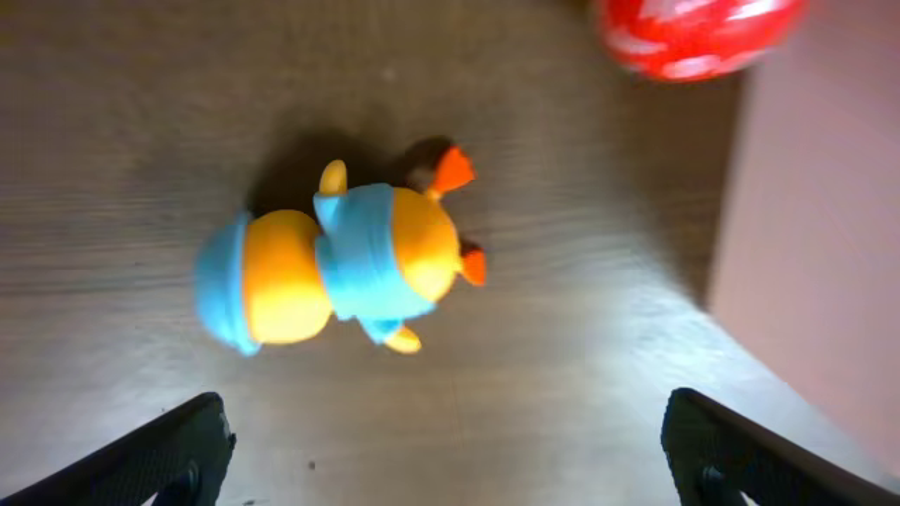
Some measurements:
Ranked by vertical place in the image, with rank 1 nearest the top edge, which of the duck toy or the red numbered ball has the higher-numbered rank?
The duck toy
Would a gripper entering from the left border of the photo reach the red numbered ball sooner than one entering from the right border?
No
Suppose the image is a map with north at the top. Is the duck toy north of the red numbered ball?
No
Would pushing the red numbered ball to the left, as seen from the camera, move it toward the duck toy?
Yes
